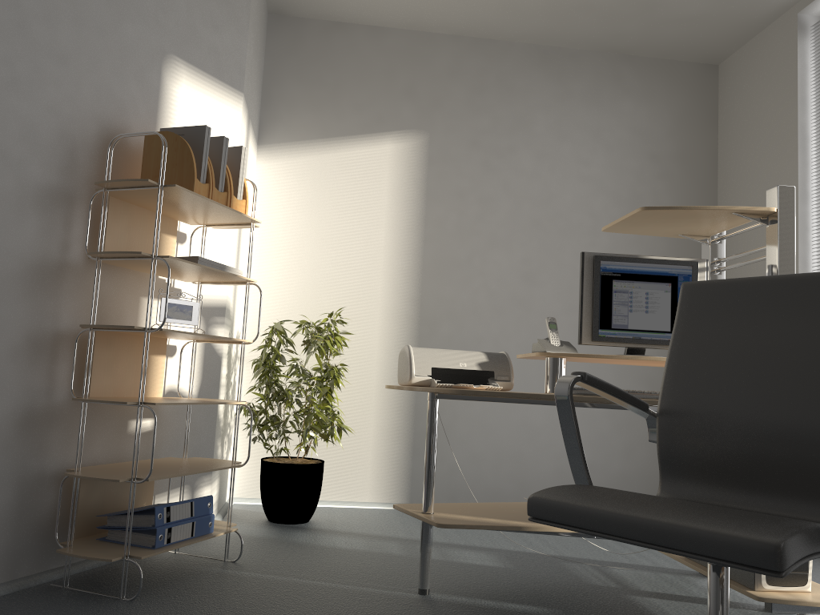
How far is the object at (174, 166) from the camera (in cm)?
270.6
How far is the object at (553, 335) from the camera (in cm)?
284.2
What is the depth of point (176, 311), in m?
2.65
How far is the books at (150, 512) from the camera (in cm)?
261.6
